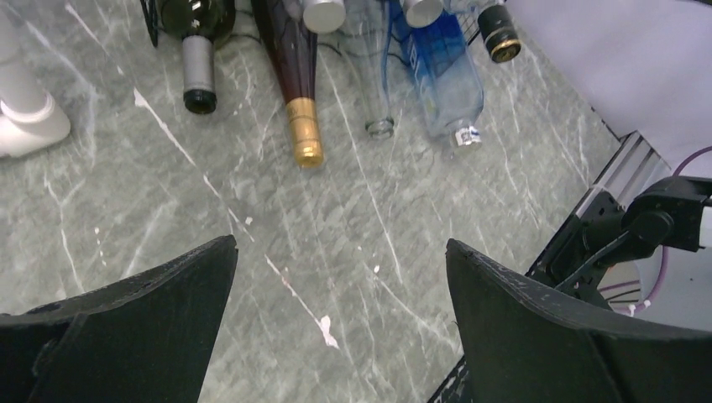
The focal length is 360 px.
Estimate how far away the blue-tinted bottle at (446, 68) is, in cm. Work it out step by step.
Physical span ~ 7.1 cm
Edge pixels: (415, 80), (472, 59)
Span in the image = sqrt((472 - 415)**2 + (80 - 59)**2) = 61 px
Depth = focal length * physical span / span in the image = 360 * 7.1 / 61 = 41.9 cm
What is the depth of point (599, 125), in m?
0.624
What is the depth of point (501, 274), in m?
0.103
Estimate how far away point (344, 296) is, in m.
0.368
